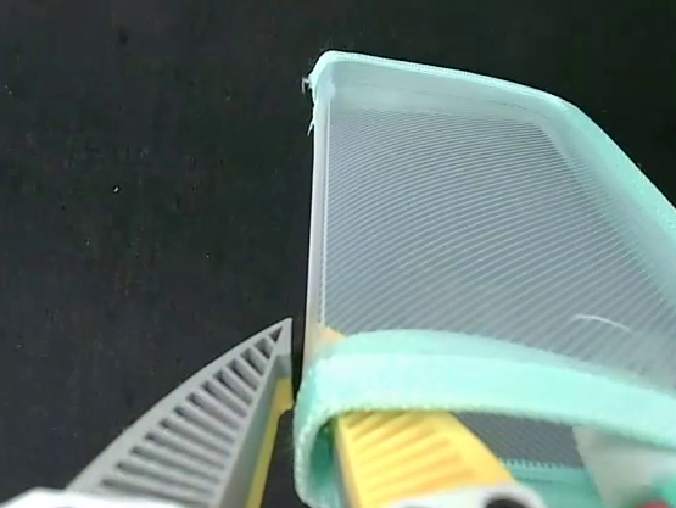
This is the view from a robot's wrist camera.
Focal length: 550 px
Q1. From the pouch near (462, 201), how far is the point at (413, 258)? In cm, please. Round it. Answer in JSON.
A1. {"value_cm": 4}

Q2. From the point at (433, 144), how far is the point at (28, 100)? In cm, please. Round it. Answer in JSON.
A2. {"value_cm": 20}

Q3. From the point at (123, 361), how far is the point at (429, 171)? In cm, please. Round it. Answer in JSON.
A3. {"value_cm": 18}

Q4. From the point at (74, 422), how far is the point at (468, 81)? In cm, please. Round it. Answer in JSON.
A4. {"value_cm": 26}

